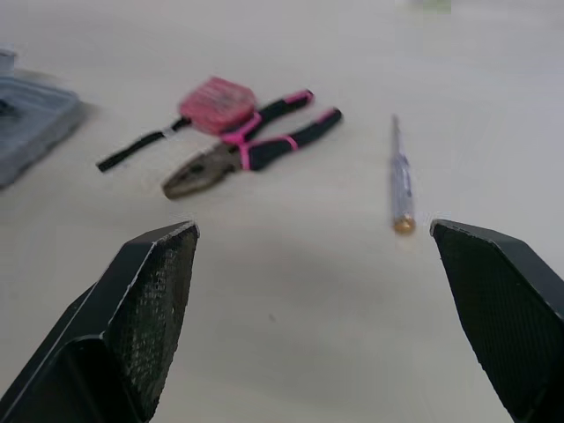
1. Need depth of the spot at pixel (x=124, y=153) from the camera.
Roughly 262 mm from the viewpoint.
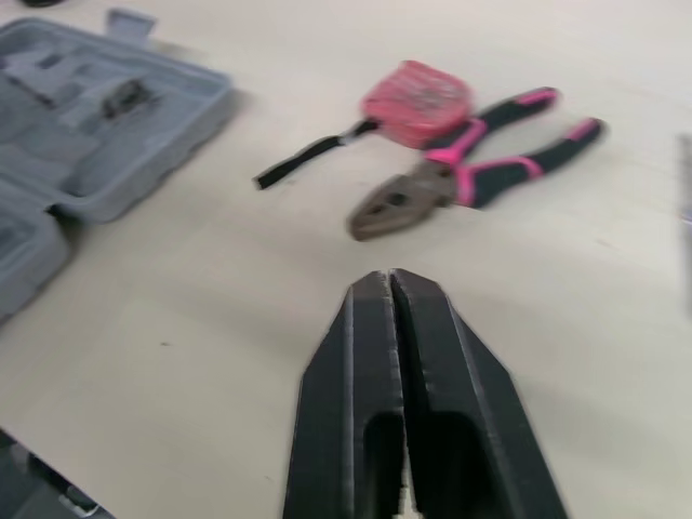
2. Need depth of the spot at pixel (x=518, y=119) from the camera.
Roughly 244 mm from the viewpoint.
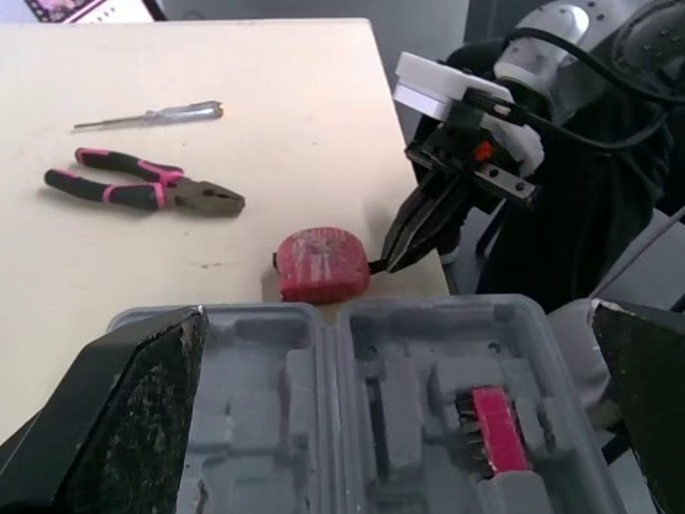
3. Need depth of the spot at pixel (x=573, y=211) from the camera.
Roughly 791 mm from the viewpoint.
